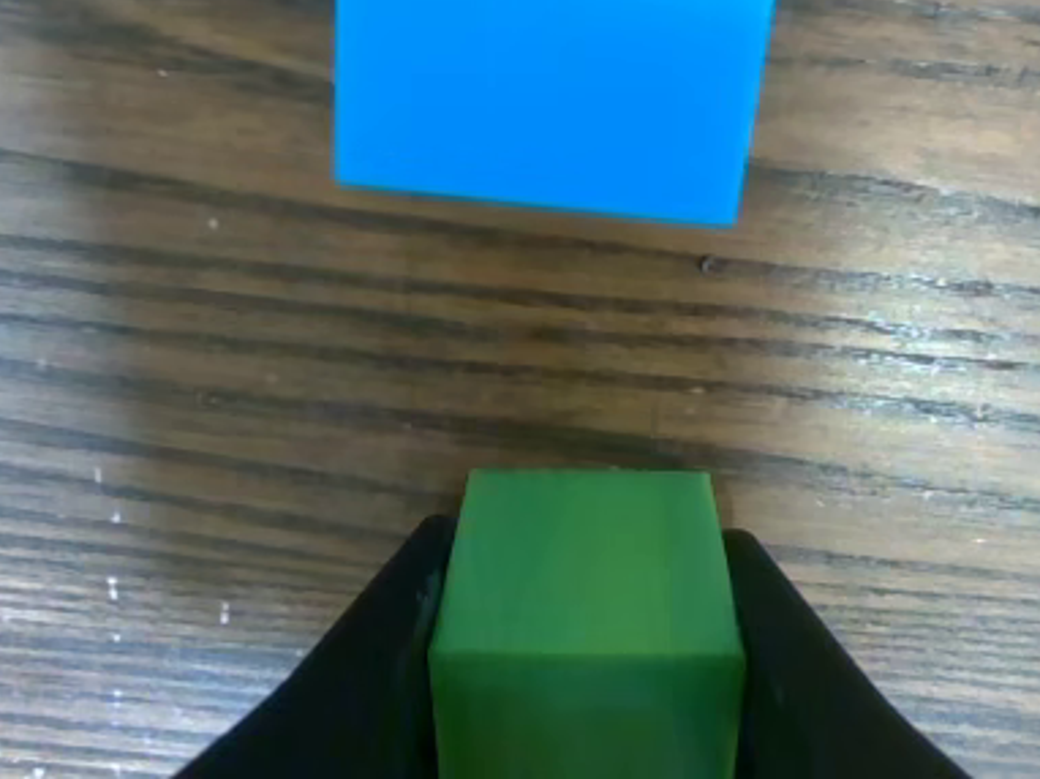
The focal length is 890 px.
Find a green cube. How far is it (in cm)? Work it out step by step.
Position in the image: (589, 646)
Opposite edges: (439, 625), (736, 625)
Size in the image = 736 − 439 = 297 px
True size ≈ 2.5 cm
Depth = focal length × true size / size in the image = 890 × 2.5 / 297 = 7.5 cm
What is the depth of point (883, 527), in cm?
9.7
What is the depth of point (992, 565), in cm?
9.9
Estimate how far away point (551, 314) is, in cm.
8.8
